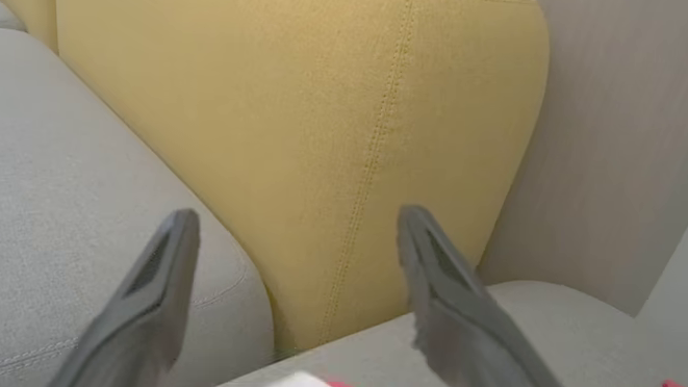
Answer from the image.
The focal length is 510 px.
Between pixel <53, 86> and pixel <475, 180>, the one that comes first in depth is pixel <475, 180>.
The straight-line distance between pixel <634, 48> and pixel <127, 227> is 60 centimeters.
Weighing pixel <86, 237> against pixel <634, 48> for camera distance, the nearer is pixel <86, 237>.
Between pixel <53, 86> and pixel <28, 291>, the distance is 57 centimeters.
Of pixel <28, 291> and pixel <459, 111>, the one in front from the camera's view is pixel <28, 291>.
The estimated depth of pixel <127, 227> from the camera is 53 centimeters.
